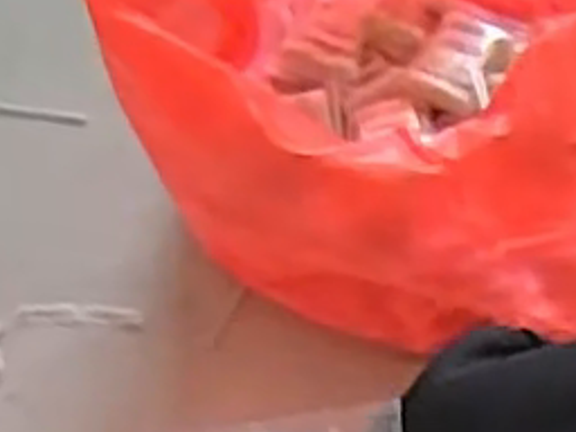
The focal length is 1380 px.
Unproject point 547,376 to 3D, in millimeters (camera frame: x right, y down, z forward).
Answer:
(66, 41, 352)

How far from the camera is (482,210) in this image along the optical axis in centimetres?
82.8

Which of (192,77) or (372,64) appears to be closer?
(192,77)

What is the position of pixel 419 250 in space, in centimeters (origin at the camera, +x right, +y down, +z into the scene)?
(7.9, 2.1, 83.5)

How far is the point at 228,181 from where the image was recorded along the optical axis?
0.83 metres

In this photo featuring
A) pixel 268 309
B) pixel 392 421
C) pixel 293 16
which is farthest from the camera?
pixel 293 16

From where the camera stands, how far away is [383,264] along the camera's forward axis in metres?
0.84

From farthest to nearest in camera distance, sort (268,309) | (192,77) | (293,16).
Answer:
(293,16), (268,309), (192,77)

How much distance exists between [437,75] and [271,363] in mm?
222

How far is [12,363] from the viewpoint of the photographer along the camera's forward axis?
94.8cm

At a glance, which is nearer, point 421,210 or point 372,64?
point 421,210

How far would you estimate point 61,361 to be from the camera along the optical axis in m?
0.94

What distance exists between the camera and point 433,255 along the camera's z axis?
83.6 centimetres

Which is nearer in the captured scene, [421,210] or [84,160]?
[421,210]

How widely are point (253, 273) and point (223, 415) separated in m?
0.09

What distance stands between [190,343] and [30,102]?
26.5cm

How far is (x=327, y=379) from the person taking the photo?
87.8 centimetres

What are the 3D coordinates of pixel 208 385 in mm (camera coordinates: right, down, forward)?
(-51, 109, 909)

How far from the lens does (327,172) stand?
800 millimetres

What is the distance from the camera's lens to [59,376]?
0.94m

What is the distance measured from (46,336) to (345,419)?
60.6 cm

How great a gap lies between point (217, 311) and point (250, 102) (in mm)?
172

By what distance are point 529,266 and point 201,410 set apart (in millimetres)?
231
